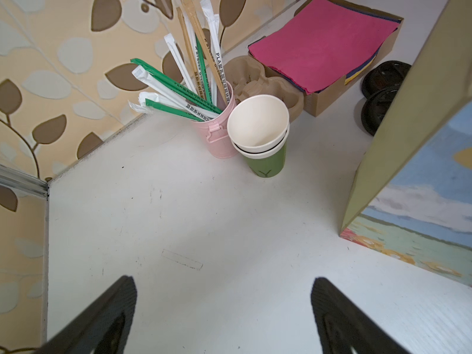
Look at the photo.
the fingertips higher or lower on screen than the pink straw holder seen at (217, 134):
Lower
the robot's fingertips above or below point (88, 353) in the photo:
Above
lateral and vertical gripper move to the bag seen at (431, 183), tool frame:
12.6 cm to the right / 3.1 cm up
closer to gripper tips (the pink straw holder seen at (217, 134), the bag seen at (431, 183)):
The bag
